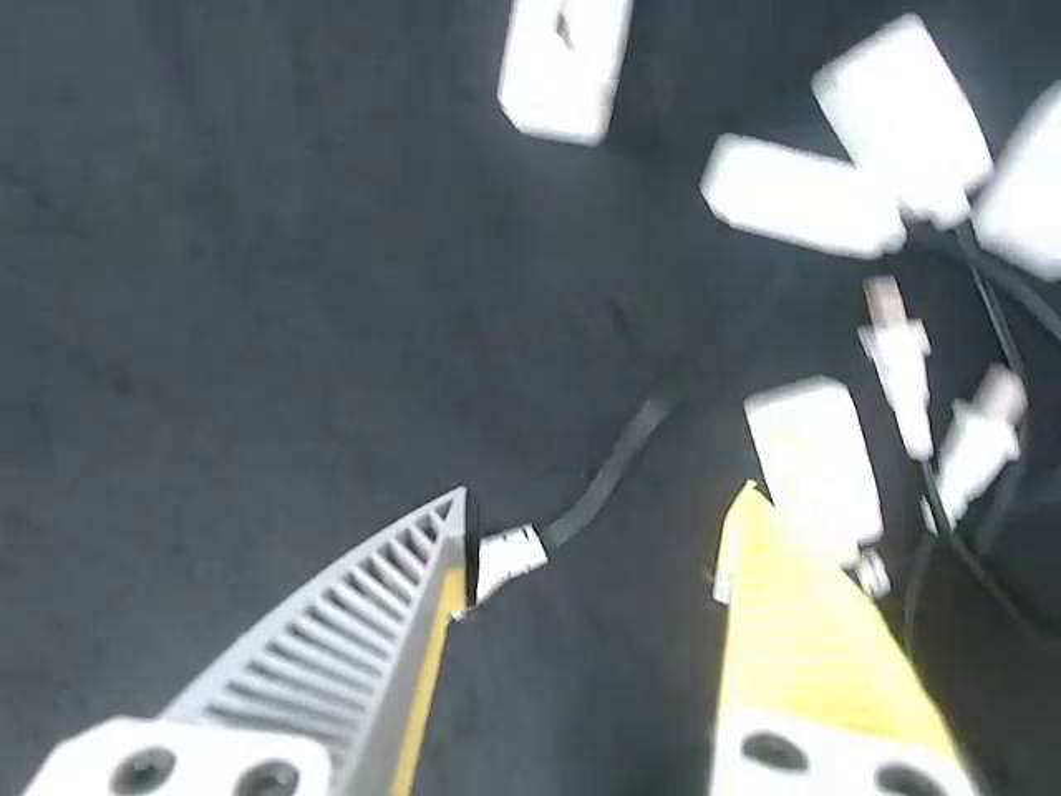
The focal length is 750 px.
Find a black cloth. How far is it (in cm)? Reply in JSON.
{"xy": [307, 297], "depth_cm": 25.9}
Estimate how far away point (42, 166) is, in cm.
25.8
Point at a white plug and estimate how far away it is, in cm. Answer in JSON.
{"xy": [897, 347], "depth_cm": 24.3}
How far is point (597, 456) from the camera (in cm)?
26.3
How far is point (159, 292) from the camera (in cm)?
26.3
